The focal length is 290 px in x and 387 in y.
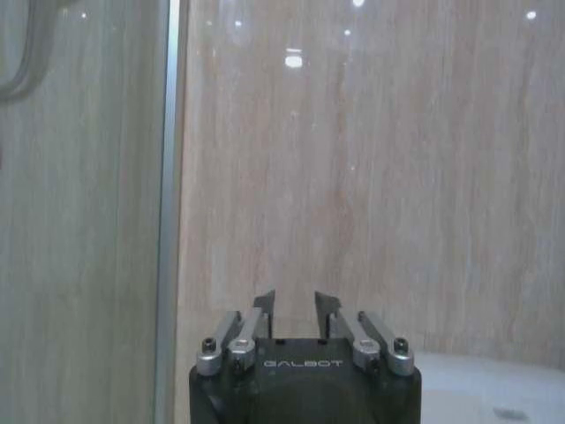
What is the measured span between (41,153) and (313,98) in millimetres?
630

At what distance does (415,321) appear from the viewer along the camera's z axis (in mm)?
637

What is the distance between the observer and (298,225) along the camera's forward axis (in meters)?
0.647

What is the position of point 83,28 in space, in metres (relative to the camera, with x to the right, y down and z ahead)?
(-0.461, -0.323, 0.650)

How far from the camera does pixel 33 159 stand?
65.9 cm

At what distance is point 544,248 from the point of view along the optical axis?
62.3 cm

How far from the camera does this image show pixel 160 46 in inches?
25.19

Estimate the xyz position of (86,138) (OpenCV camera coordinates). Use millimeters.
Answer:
(-452, -135, 649)

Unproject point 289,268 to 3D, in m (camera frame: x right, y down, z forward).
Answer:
(0.009, 0.088, 0.649)

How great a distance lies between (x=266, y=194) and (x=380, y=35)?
1.211ft

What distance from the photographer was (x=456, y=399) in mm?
420

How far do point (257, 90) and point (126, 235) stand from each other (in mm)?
382

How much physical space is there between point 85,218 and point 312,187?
52.0cm

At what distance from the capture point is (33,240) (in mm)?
661

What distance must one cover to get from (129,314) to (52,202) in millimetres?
266

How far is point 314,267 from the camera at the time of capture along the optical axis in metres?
0.646

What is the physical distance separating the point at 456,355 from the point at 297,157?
1.590ft

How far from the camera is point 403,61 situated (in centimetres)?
63.1
